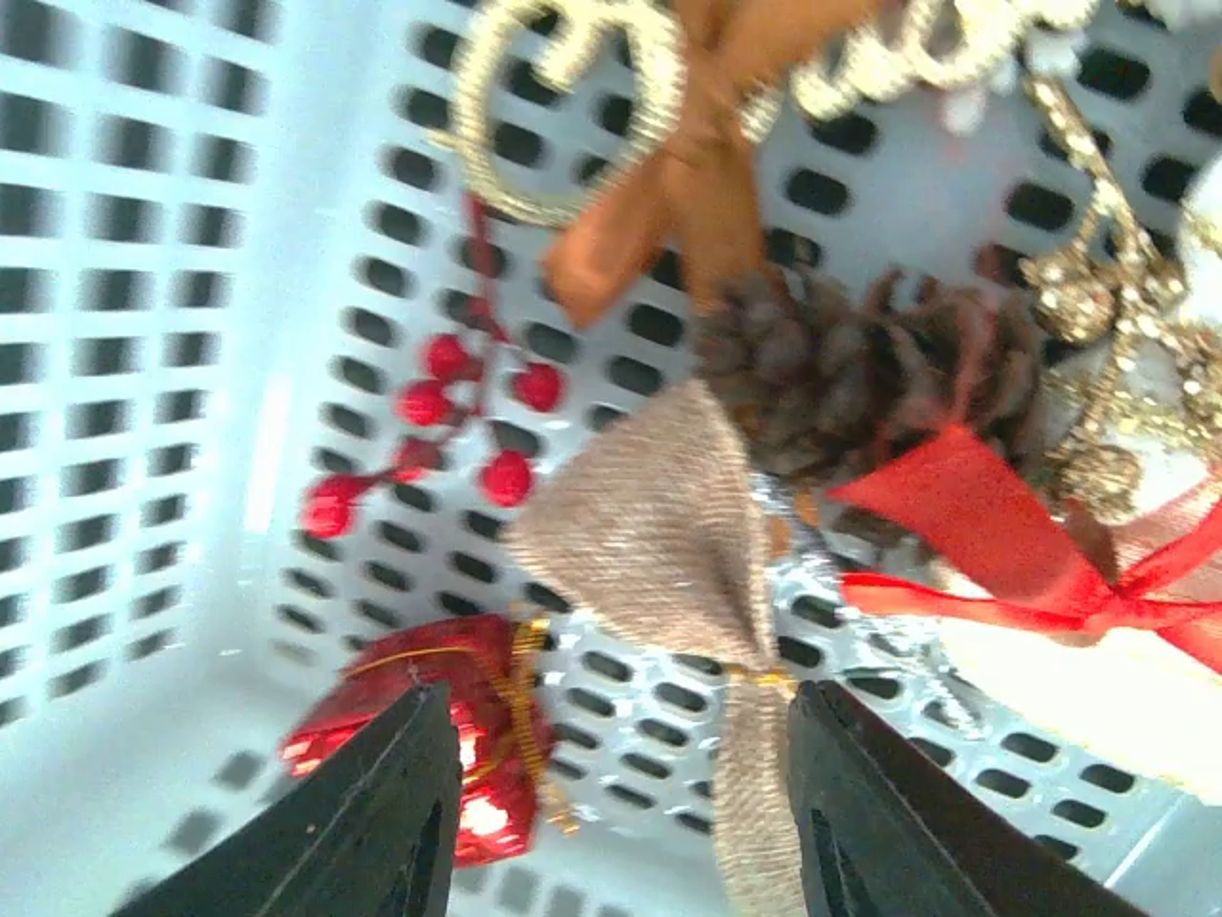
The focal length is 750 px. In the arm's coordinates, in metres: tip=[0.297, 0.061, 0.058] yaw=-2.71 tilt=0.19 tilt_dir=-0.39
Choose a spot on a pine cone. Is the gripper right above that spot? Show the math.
Pine cone: pixel (869, 375)
Where the gripper would land: (646, 609)
Gap right in the picture ~ 0.029 m
Gap up in the picture ~ 0.042 m
Picture right, in the arm's axes = (cos(yaw), sin(yaw)) = (cos(-2.71), sin(-2.71)) = (-0.908, -0.418)
Picture up, in the arm's axes = (-sin(yaw), cos(yaw)) = (0.418, -0.908)
Move = gap right * picture right + gap up * picture up = 0.029 * (-0.908, -0.418) + 0.042 * (0.418, -0.908) = (-0.009, -0.050) m
Target = tip + move = (0.297, 0.061) + (-0.009, -0.050) = (0.288, 0.011) m
Length of the move = sqrt((-0.009)**2 + (-0.050)**2) = 0.051 m
Lined up (within 0.02 m)? 0.051 >= 0.02, so no
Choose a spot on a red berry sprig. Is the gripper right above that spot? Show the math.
Red berry sprig: pixel (424, 404)
Where the gripper would land: (646, 609)
Gap right in the picture ~ -0.038 m
Gap up in the picture ~ 0.032 m
Picture right, in the arm's axes = (cos(yaw), sin(yaw)) = (cos(-2.71), sin(-2.71)) = (-0.908, -0.418)
Picture up, in the arm's axes = (-sin(yaw), cos(yaw)) = (0.418, -0.908)
Move = gap right * picture right + gap up * picture up = -0.038 * (-0.908, -0.418) + 0.032 * (0.418, -0.908) = (0.048, -0.013) m
Target = tip + move = (0.297, 0.061) + (0.048, -0.013) = (0.345, 0.048) m
Length of the move = sqrt(0.048**2 + (-0.013)**2) = 0.050 m
Lined up (within 0.02 m)? 0.050 >= 0.02, so no
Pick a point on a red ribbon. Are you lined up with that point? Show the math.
Red ribbon: pixel (1012, 545)
Where the gripper would land: (646, 609)
Gap right in the picture ~ 0.047 m
Gap up in the picture ~ 0.021 m
Picture right, in the arm's axes = (cos(yaw), sin(yaw)) = (cos(-2.71), sin(-2.71)) = (-0.908, -0.418)
Picture up, in the arm's axes = (-sin(yaw), cos(yaw)) = (0.418, -0.908)
Move = gap right * picture right + gap up * picture up = 0.047 * (-0.908, -0.418) + 0.021 * (0.418, -0.908) = (-0.034, -0.039) m
Target = tip + move = (0.297, 0.061) + (-0.034, -0.039) = (0.263, 0.022) m
Length of the move = sqrt((-0.034)**2 + (-0.039)**2) = 0.052 m
Lined up (within 0.02 m)? 0.052 >= 0.02, so no
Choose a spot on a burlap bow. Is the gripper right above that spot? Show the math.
Burlap bow: pixel (669, 524)
Where the gripper would land: (646, 609)
Gap right in the picture ~ 0.003 m
Gap up in the picture ~ 0.014 m
Picture right, in the arm's axes = (cos(yaw), sin(yaw)) = (cos(-2.71), sin(-2.71)) = (-0.908, -0.418)
Picture up, in the arm's axes = (-sin(yaw), cos(yaw)) = (0.418, -0.908)
Move = gap right * picture right + gap up * picture up = 0.003 * (-0.908, -0.418) + 0.014 * (0.418, -0.908) = (0.003, -0.014) m
Target = tip + move = (0.297, 0.061) + (0.003, -0.014) = (0.300, 0.047) m
Length of the move = sqrt(0.003**2 + (-0.014)**2) = 0.014 m
Lined up (within 0.02 m)? 0.014 < 0.02, so yes
